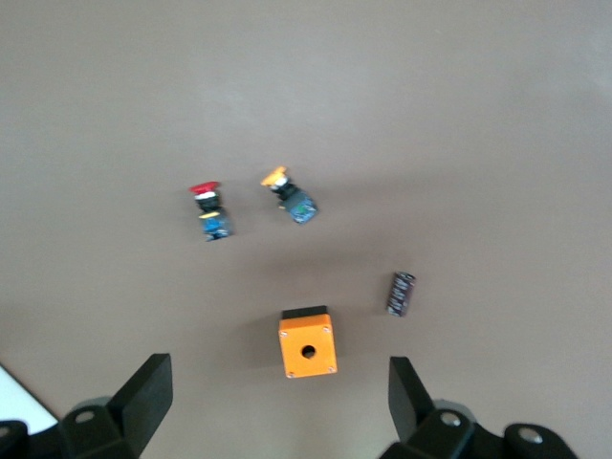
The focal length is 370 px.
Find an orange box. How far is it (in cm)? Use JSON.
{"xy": [304, 329], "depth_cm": 52.1}
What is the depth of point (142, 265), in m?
0.55
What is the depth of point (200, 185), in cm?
51.1
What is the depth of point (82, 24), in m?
0.47
